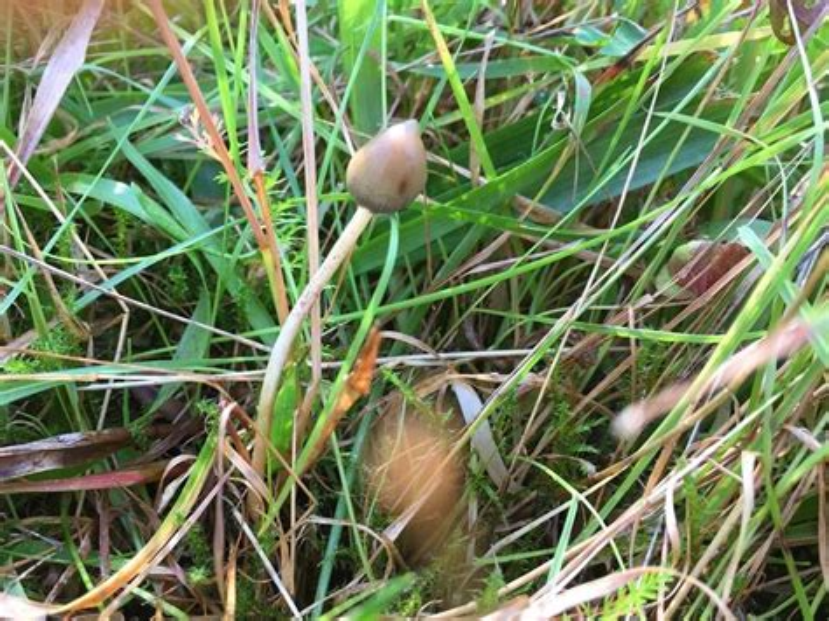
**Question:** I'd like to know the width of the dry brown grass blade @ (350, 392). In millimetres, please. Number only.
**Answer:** 3

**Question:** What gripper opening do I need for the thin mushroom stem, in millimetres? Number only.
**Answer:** 3

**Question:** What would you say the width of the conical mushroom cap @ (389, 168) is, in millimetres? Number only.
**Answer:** 12

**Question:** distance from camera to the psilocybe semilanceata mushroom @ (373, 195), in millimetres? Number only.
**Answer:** 274

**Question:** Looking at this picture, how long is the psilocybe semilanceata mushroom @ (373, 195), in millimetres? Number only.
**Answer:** 59

